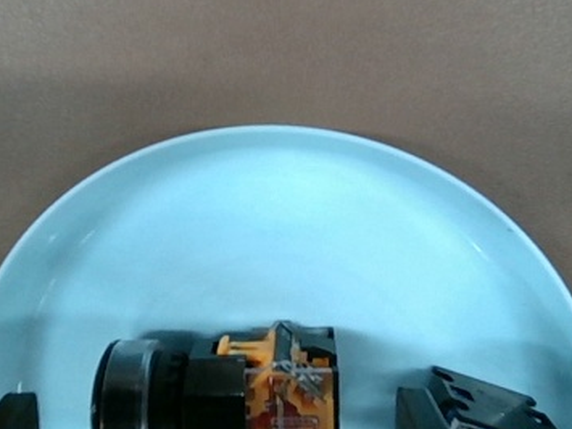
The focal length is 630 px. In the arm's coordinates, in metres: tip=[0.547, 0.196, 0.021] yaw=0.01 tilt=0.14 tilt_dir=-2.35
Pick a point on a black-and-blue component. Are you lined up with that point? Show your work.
Black-and-blue component: at (498, 426)
Where the gripper would land: (220, 404)
Error right in the picture ≈ 0.074 m
Error up in the picture ≈ -0.009 m
Picture right, in the arm's axes = (cos(yaw), sin(yaw)) = (cos(0.01), sin(0.01)) = (1.000, 0.010)
Picture up, in the arm's axes = (-sin(yaw), cos(yaw)) = (-0.010, 1.000)
Move = error right × picture right + error up × picture up = 0.074 × (1.000, 0.010) + (-0.009) × (-0.010, 1.000) = (0.074, -0.008) m
New position = tip + move = (0.547, 0.196) + (0.074, -0.008) = (0.621, 0.188) m
Length of the move = √(0.074² + (-0.008)²) = 0.074 m
Lined up (within 0.02 m)? 0.074 ≥ 0.02, so no
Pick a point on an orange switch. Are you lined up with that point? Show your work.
Orange switch: at (255, 408)
Where the gripper would land: (220, 404)
Error right in the picture ≈ 0.009 m
Error up in the picture ≈ -0.002 m
Picture right, in the arm's axes = (cos(yaw), sin(yaw)) = (cos(0.01), sin(0.01)) = (1.000, 0.010)
Picture up, in the arm's axes = (-sin(yaw), cos(yaw)) = (-0.010, 1.000)
Move = error right × picture right + error up × picture up = 0.009 × (1.000, 0.010) + (-0.002) × (-0.010, 1.000) = (0.009, -0.002) m
New position = tip + move = (0.547, 0.196) + (0.009, -0.002) = (0.556, 0.194) m
Length of the move = √(0.009² + (-0.002)²) = 0.009 m
Lined up (within 0.02 m)? 0.009 < 0.02, so yes
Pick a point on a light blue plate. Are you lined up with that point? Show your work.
Light blue plate: at (271, 212)
Where the gripper would land: (220, 404)
Error right in the picture ≈ 0.011 m
Error up in the picture ≈ 0.045 m
Picture right, in the arm's axes = (cos(yaw), sin(yaw)) = (cos(0.01), sin(0.01)) = (1.000, 0.010)
Picture up, in the arm's axes = (-sin(yaw), cos(yaw)) = (-0.010, 1.000)
Move = error right × picture right + error up × picture up = 0.011 × (1.000, 0.010) + 0.045 × (-0.010, 1.000) = (0.011, 0.045) m
New position = tip + move = (0.547, 0.196) + (0.011, 0.045) = (0.558, 0.241) m
Length of the move = √(0.011² + 0.045²) = 0.046 m
Lined up (within 0.02 m)? 0.046 ≥ 0.02, so no
